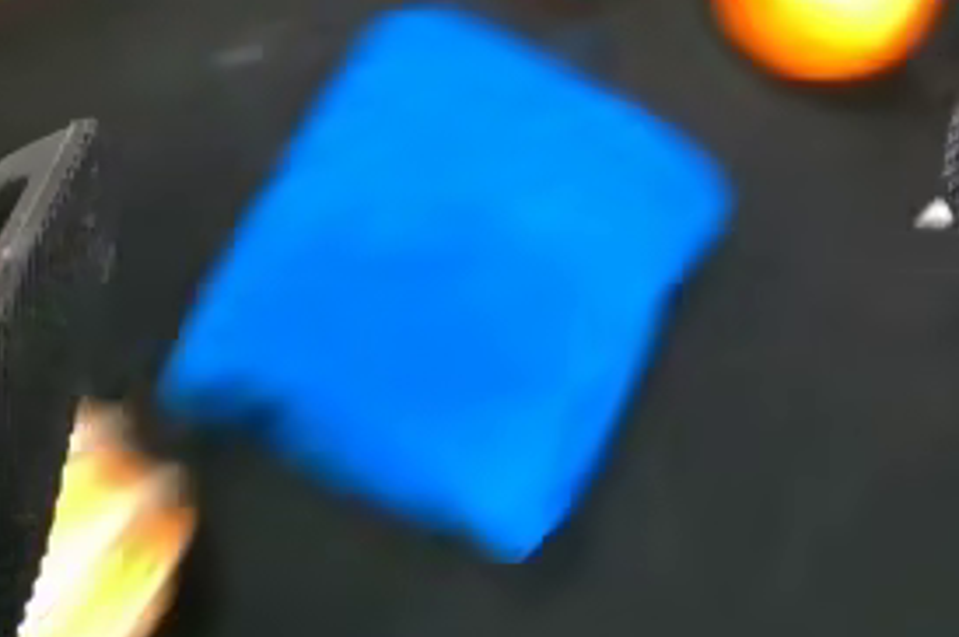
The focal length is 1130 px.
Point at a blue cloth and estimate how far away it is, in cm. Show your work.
Position in the image: (484, 218)
Endpoints: (270, 186), (635, 379)
Apparent span = √((635 − 270)² + (379 − 186)²) = 413 px
Real span ≈ 11.8 cm
Distance from the camera = focal length × real span / apparent span = 1130 × 11.8 / 413 = 32.3 cm
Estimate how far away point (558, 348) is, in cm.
30.5
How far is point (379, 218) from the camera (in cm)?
32.0
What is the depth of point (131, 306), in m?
0.316
